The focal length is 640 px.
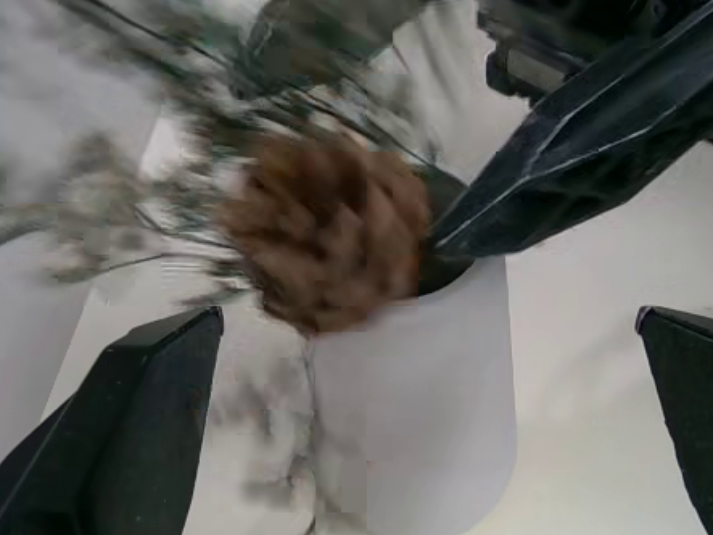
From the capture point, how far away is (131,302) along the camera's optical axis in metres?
0.347

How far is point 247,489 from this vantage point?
27.0 cm

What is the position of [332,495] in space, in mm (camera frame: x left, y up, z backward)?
(9, -91, -251)

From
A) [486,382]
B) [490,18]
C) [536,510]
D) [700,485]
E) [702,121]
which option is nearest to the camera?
[700,485]

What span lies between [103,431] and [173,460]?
0.055ft

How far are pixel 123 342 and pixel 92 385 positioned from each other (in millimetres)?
11

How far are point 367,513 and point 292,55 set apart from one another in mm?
172

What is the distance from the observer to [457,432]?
0.197 meters

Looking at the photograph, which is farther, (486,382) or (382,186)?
(486,382)

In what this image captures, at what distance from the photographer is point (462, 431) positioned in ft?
0.648

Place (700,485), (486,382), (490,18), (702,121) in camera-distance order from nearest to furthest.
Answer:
(700,485) < (702,121) < (490,18) < (486,382)

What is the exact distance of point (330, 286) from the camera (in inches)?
5.09

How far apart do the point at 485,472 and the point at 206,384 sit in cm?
15.5

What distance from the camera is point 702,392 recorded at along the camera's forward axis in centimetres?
8.4

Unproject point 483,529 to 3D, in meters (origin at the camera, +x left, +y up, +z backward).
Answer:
(-0.050, -0.104, -0.246)

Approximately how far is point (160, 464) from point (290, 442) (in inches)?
8.36

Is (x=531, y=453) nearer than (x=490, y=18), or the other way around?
(x=490, y=18)

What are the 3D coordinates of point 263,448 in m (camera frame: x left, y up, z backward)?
(0.041, -0.081, -0.281)

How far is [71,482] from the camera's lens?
6.0cm

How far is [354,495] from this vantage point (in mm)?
230

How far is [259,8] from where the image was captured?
127mm

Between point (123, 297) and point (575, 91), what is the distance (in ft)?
0.978
